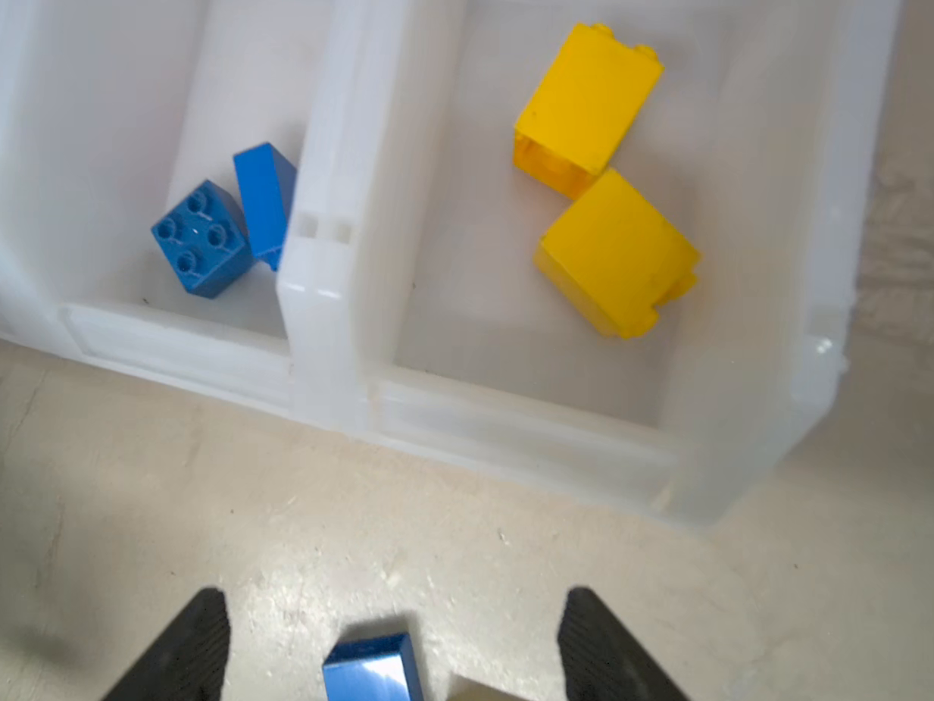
**Which way should the camera pan to push the blue lego located at (198, 233) out of the frame as quickly as possible: right or left?**
right

**Would sliding the blue lego located at (198, 233) a little rightward in the image bring it nearer to the yellow lego located at (572, 126)?**
yes

**If the blue brick located at (263, 170) is tapped gently on its right side as the camera sees it, so it shifts a bit, are the yellow lego located at (572, 126) and the blue brick located at (263, 170) further apart or closer together afterwards?**
further apart

